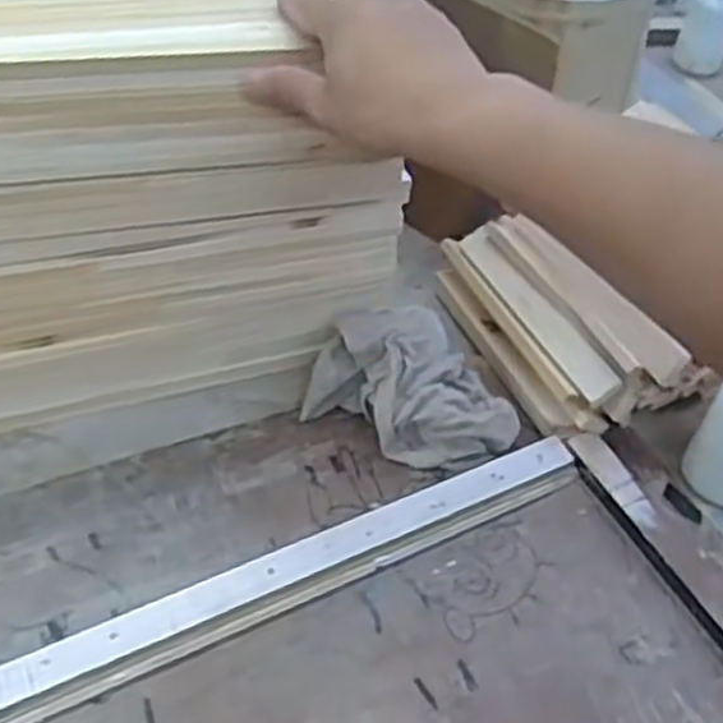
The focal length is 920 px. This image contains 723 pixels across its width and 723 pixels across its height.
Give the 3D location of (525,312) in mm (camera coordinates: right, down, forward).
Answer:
(130, -38, 717)

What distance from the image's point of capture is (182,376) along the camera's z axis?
2.228 feet

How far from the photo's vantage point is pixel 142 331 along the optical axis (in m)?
0.65

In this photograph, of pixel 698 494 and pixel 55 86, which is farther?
pixel 698 494

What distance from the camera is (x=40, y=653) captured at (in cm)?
52.4

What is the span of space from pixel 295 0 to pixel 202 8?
2.24 inches

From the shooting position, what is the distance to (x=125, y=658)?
528 millimetres

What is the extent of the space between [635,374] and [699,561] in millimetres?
134

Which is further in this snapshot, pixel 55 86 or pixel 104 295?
pixel 104 295

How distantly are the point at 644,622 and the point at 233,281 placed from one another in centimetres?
36.1

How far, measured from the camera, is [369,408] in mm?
669

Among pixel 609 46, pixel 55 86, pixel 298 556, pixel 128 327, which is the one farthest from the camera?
pixel 609 46

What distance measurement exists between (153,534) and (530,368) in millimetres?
301

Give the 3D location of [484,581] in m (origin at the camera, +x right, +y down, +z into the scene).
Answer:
(0.081, 0.144, 0.590)

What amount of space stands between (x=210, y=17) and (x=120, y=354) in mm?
241

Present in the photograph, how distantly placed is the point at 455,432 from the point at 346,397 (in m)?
0.09

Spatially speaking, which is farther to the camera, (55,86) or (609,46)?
(609,46)

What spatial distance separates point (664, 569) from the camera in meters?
0.59

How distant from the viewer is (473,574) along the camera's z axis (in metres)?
0.59

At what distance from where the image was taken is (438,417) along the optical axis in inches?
25.07

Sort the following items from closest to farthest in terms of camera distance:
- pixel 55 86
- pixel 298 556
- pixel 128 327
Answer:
pixel 55 86, pixel 298 556, pixel 128 327

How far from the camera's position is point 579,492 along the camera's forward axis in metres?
0.65

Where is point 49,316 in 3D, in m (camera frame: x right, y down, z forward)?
(-0.208, -0.030, 0.624)
